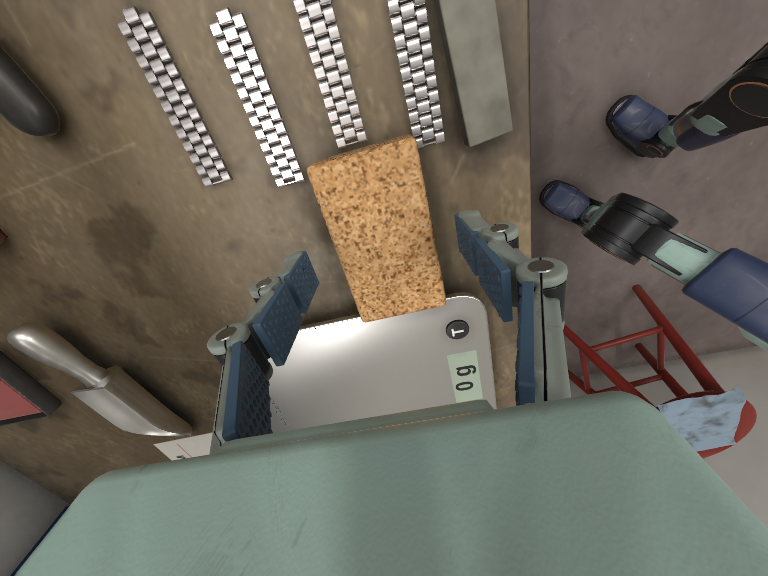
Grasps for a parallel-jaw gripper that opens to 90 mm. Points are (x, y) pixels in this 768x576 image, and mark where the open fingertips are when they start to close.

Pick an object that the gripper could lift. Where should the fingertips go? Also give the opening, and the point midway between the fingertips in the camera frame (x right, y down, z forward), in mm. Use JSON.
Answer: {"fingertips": [[72, 378], [175, 391]], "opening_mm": 89, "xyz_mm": [-240, 90, 278]}

